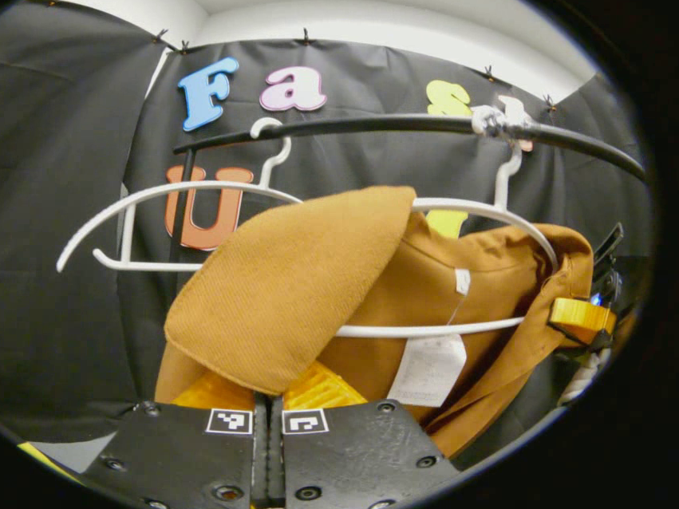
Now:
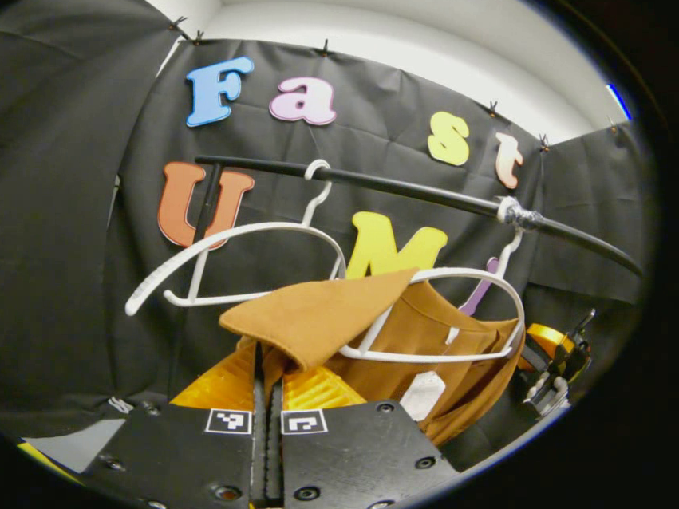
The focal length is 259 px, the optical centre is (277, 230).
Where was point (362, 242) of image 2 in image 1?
hidden
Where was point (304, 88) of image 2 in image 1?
[291, 78]
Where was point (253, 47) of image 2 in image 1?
[236, 47]
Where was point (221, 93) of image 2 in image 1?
[211, 95]
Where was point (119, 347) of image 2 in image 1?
[139, 354]
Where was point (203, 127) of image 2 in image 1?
[199, 129]
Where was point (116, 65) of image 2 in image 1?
[107, 82]
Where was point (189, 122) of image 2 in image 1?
[185, 127]
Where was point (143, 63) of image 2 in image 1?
[134, 77]
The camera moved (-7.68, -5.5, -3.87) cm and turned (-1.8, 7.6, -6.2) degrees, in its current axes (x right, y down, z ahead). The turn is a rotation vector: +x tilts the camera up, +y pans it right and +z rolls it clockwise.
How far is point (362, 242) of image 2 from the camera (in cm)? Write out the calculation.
In image 1: hidden, so can't triangulate
Depth ≈ 72.9 cm
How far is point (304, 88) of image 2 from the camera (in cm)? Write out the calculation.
In image 1: (291, 78)
Lens distortion: too large to triangulate
Depth ≈ 77.0 cm
